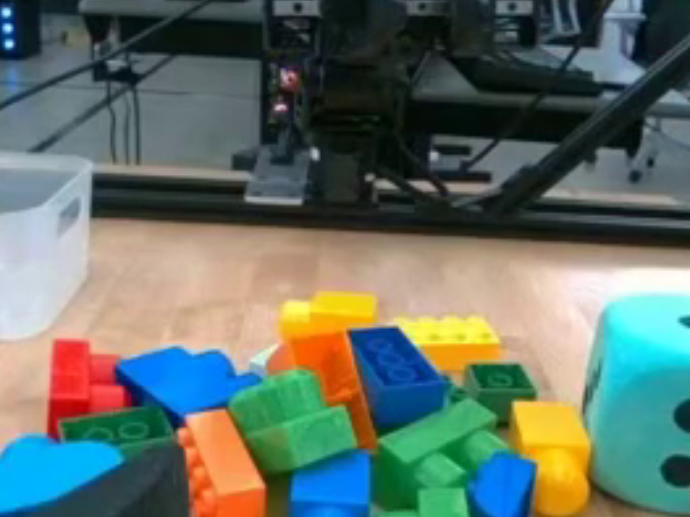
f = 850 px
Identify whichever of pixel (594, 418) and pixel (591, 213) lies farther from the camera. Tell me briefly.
I'd go with pixel (591, 213).

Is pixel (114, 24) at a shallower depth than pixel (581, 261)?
No

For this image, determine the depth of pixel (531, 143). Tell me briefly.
104.2 centimeters or so.

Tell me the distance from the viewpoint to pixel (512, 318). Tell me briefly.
It's about 57.9 centimeters away.

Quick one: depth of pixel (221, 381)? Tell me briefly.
40.9 centimeters or so.

